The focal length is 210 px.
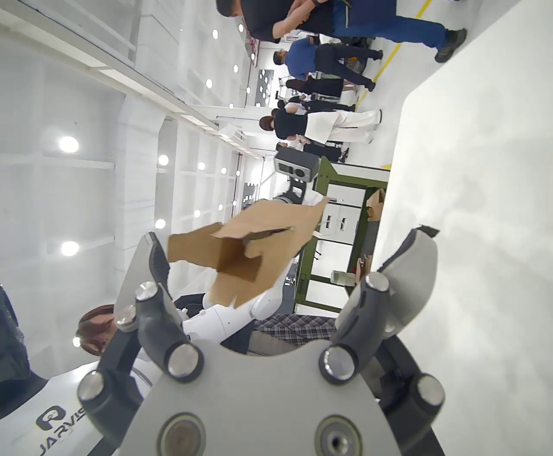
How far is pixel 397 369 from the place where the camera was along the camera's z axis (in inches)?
2.80

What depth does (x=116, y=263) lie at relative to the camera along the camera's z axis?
12.627ft

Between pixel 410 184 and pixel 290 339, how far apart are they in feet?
1.934

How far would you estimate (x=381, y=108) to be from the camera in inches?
88.74

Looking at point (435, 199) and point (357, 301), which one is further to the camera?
point (435, 199)

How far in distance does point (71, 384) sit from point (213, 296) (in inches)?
11.73

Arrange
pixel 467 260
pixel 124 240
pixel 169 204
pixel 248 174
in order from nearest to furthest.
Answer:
pixel 467 260 < pixel 124 240 < pixel 169 204 < pixel 248 174

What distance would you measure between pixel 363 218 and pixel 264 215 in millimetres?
1121

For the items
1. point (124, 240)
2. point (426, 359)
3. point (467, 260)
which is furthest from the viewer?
point (124, 240)

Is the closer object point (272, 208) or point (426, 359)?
point (272, 208)

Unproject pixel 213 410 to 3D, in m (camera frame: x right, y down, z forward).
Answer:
(-0.014, 0.048, 0.049)

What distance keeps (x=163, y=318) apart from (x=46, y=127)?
4.098 meters

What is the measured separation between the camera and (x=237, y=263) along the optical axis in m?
0.268

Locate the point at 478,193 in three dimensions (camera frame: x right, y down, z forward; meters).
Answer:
(0.289, -0.038, 0.262)

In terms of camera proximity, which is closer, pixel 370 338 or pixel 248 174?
pixel 370 338

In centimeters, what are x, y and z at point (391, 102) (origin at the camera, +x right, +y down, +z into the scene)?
(122.1, -117.8, 197.3)

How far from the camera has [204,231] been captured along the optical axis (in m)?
0.230

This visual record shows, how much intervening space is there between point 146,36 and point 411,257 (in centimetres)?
473.1

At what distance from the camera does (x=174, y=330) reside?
0.065 m

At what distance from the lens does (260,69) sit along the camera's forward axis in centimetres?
536.7

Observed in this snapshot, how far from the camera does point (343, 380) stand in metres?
0.052

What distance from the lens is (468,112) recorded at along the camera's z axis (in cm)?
28.9

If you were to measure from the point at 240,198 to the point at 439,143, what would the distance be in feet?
21.499
